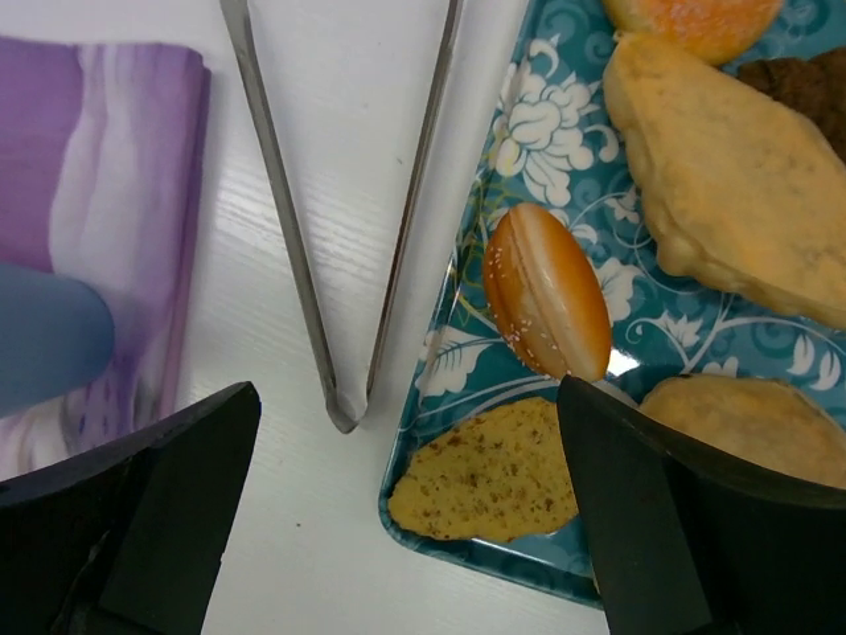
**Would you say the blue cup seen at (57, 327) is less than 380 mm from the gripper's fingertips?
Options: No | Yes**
Yes

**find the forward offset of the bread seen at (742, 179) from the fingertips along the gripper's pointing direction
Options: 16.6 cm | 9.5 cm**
9.5 cm

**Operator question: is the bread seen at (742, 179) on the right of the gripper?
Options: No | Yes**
Yes

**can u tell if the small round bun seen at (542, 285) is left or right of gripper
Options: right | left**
right

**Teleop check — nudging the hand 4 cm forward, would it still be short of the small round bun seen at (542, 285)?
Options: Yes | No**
Yes

